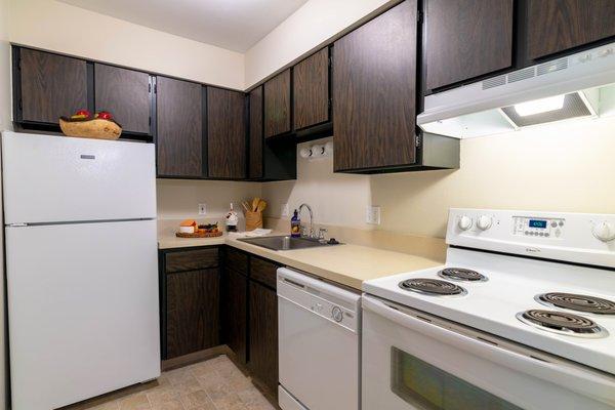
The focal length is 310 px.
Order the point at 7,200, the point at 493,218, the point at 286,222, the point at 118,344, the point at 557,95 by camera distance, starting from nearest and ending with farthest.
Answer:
1. the point at 557,95
2. the point at 493,218
3. the point at 7,200
4. the point at 118,344
5. the point at 286,222

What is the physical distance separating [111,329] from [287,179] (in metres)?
1.59

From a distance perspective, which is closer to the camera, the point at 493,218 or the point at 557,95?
the point at 557,95

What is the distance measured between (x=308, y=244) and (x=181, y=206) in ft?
4.13

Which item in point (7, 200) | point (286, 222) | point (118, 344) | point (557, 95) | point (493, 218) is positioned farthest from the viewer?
point (286, 222)

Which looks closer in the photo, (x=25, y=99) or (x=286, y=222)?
(x=25, y=99)

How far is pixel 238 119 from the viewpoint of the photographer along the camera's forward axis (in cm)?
272

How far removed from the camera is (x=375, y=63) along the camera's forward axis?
59.7 inches

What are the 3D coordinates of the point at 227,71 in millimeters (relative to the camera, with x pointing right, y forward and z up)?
(-707, 2758, 1175)

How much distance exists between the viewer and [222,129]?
2.63m

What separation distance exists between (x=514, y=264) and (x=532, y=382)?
59cm

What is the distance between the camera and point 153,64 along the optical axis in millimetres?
2406

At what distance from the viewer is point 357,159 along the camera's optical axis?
1638 millimetres

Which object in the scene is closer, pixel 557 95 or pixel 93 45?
pixel 557 95

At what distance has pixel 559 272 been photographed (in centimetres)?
109

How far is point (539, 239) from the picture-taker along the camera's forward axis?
1148 millimetres

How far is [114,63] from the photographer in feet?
7.32

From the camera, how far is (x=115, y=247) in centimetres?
188

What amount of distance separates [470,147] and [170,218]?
91.6 inches

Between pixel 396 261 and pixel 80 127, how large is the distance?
1.93m

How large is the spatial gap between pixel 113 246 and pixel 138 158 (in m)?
0.55

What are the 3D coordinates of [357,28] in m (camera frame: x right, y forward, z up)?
(0.26, 1.65, 0.93)

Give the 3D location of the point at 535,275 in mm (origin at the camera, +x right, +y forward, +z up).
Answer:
(829, 1141, -255)
